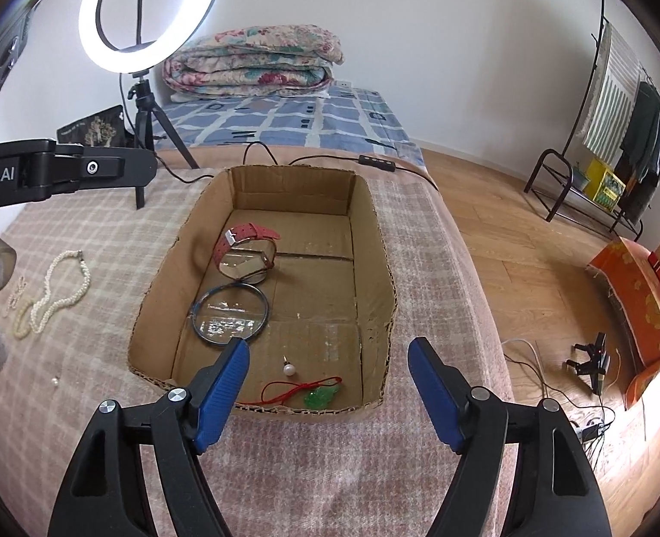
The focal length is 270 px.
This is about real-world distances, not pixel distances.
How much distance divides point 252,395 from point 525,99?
77.59 inches

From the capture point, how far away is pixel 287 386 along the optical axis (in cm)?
18.2

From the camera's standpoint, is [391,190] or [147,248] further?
[391,190]

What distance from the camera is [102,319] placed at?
195 millimetres

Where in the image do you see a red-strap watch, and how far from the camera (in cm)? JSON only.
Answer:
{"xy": [246, 248], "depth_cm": 21.9}

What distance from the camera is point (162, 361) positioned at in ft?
0.532

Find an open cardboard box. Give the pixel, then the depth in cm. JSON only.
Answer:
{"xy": [377, 252], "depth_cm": 21.9}

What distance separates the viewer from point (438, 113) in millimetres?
1297

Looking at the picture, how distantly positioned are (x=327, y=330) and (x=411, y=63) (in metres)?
1.542

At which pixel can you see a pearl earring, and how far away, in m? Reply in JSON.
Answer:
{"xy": [288, 368], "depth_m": 0.185}

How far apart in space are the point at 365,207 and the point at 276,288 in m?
0.122

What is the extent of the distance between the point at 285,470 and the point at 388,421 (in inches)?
3.38

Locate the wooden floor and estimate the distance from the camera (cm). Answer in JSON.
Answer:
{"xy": [528, 265], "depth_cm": 84.7}

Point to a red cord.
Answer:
[281, 398]

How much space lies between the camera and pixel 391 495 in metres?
0.136

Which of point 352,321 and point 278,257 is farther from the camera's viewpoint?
point 278,257

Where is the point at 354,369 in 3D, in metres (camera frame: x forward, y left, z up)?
(0.196, -0.019, -0.079)

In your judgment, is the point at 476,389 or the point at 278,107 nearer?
the point at 476,389

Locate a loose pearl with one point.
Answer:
(55,382)

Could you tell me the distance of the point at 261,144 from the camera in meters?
0.460

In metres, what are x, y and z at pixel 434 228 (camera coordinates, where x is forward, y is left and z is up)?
(0.333, -0.140, 0.054)

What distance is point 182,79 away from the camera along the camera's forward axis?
75.0 centimetres

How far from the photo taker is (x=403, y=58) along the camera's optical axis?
3.538ft
